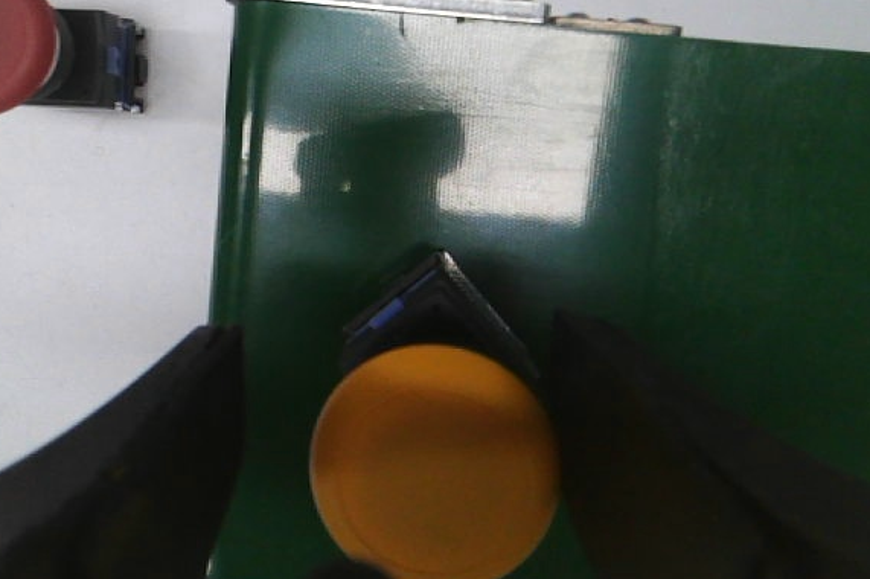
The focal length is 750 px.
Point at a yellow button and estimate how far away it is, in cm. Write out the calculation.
Location: (433, 448)
Edges: (311, 468), (556, 468)
Size in pixels = 556 - 311 = 245 px
Physical size ≈ 3.7 cm
Distance from the camera = focal length × physical size / size in pixels = 750 × 3.7 / 245 = 11.3 cm
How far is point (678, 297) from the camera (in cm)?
18.8
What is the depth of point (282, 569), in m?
0.192
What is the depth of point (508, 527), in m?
0.110
